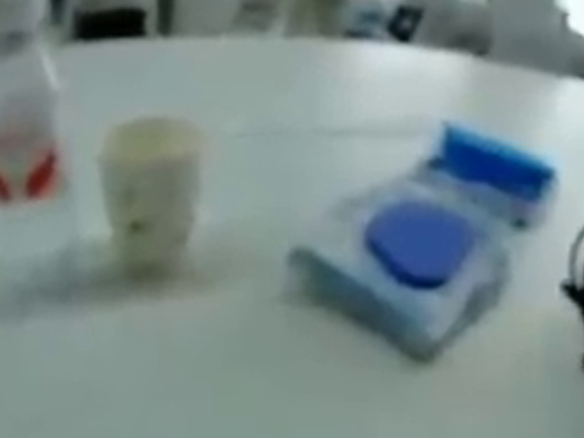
Depth comparison of pixel (219,19) and pixel (160,358): the farther is pixel (219,19).
As the crow flies, pixel (111,270) to pixel (219,19) is 113 inches.
Measured from the camera, pixel (371,373) is 9 inches away.
The camera's distance to pixel (378,115) is greater than its distance to pixel (263,389) by 15 inches.
The z-distance from the camera to pixel (162,75) is 27 inches.
The depth of pixel (111,270) is 11 inches.
